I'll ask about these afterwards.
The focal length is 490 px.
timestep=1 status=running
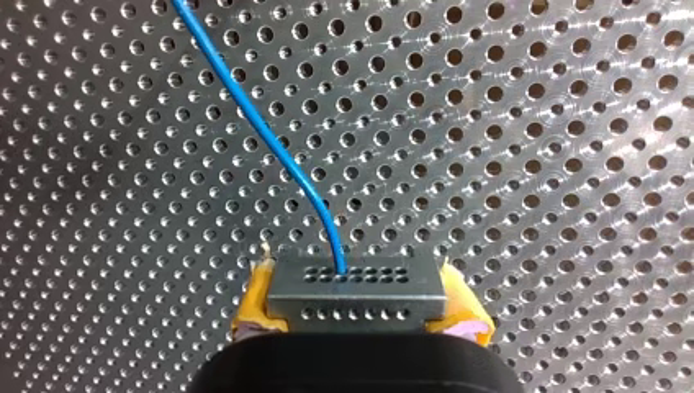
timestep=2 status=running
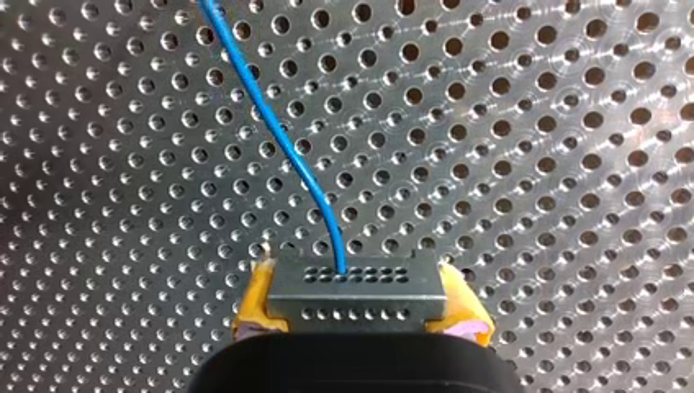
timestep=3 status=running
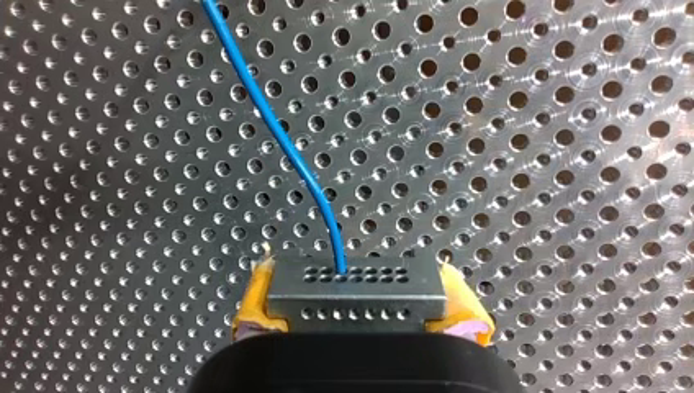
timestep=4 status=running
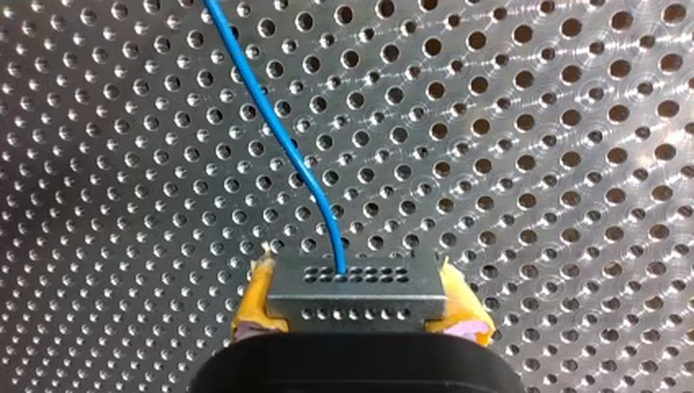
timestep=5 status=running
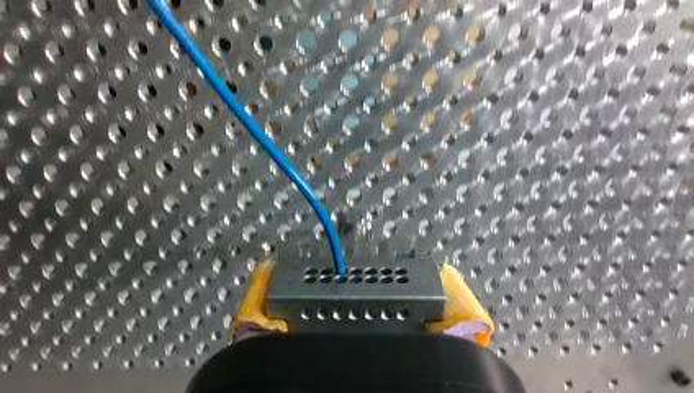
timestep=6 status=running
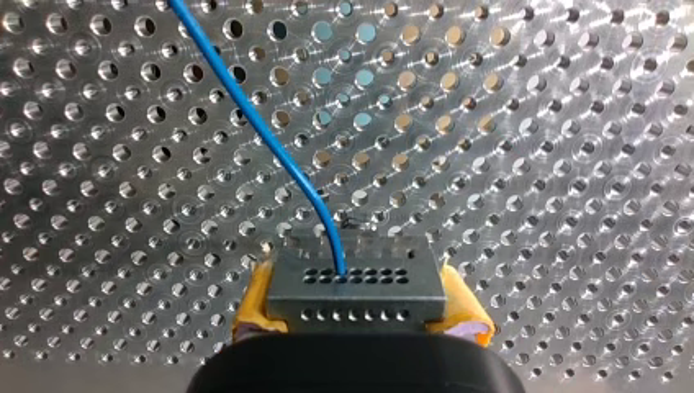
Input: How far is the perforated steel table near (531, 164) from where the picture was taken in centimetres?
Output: 24.8
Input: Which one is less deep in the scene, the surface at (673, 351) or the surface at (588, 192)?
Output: surface at (588, 192)
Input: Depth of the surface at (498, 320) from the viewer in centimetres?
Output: 28.6
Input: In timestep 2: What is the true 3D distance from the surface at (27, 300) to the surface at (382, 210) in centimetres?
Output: 26.2
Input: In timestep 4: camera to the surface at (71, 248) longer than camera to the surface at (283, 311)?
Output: Yep
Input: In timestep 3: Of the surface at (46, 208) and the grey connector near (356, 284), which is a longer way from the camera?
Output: surface at (46, 208)
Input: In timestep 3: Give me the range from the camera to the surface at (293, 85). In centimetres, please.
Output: 25.4
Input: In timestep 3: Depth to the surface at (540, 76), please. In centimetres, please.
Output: 22.9
